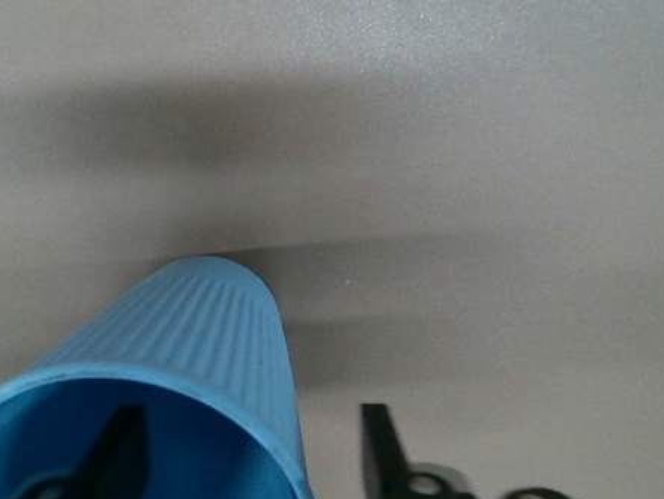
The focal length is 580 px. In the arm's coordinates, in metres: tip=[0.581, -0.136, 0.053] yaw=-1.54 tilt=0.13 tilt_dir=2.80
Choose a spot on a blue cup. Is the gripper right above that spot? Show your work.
Blue cup: at (191, 347)
Spot straight below the gripper: (268, 334)
Gap right in the image: about -0.011 m
Gap up in the image: about 0.036 m (as if seen from straight overhead; perspective puts the point's pixel below the landing spot)
Image right, in the arm's axes = (cos(yaw), sin(yaw)) = (cos(-1.54), sin(-1.54)) = (0.031, -1.000)
Image up, in the arm's axes = (-sin(yaw), cos(yaw)) = (1.000, 0.031)
Move = gap right * image right + gap up * image up = -0.011 * (0.031, -1.000) + 0.036 * (1.000, 0.031) = (0.036, 0.012) m
New position = tip + move = (0.581, -0.136) + (0.036, 0.012) = (0.617, -0.124) m
Distance to move = sqrt(0.036^2 + 0.012^2) = 0.038 m
Lined up (within 0.02 m)? 0.038 >= 0.02, so no
